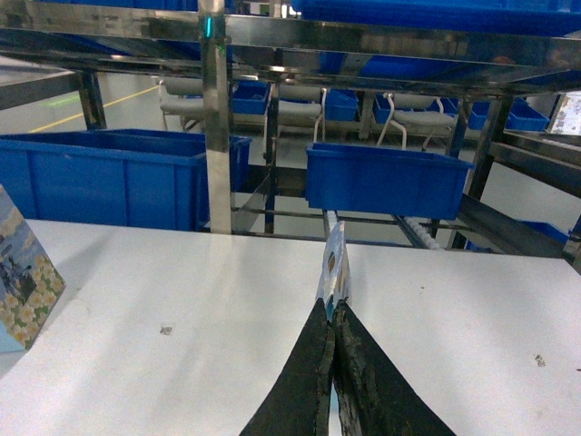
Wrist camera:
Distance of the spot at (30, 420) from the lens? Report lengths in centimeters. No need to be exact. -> I'd estimate 35 cm.
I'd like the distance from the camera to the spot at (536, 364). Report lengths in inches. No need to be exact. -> The depth is 17 in.
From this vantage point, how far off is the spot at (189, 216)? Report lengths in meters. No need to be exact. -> About 0.72 m.
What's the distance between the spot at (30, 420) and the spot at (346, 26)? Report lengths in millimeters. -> About 574 mm apart.
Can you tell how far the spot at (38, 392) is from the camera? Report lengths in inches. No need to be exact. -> About 15 in from the camera.
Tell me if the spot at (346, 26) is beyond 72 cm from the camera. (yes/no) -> No.
